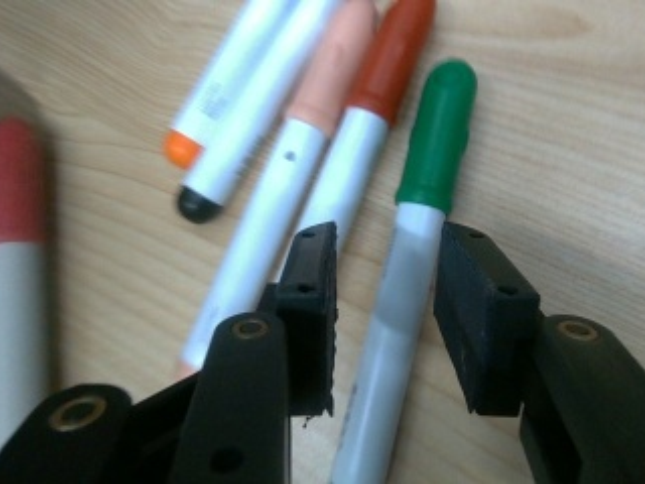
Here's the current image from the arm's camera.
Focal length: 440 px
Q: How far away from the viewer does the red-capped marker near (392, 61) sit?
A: Approx. 0.132 metres.
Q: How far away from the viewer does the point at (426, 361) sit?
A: Approx. 0.130 metres.
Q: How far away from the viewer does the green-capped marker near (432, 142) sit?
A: Approx. 0.125 metres.
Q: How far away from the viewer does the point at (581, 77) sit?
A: Approx. 0.132 metres.
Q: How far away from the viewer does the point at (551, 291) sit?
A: Approx. 0.125 metres.
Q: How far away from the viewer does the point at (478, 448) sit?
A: Approx. 0.123 metres.
